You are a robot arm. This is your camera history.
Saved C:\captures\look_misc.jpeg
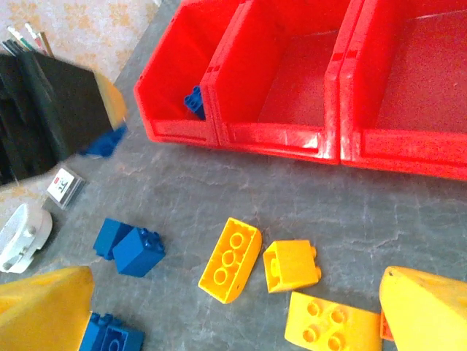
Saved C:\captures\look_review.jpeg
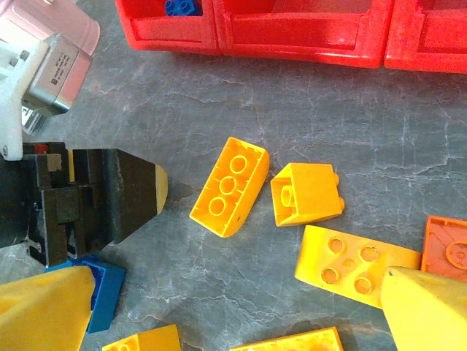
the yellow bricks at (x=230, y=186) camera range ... 7.9 inches
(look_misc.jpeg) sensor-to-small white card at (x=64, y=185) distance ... 18.4 inches
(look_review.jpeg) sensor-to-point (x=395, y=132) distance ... 6.9 inches
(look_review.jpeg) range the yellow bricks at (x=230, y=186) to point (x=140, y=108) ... 6.2 inches
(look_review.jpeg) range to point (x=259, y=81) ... 9.3 inches
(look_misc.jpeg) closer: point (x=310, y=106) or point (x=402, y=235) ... point (x=402, y=235)
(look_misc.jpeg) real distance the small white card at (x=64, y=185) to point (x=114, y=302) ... 9.7 inches
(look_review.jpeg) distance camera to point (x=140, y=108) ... 11.7 inches
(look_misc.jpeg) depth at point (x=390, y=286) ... 3.5 inches
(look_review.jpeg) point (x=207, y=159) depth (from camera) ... 9.3 inches
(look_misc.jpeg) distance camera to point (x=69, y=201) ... 18.0 inches
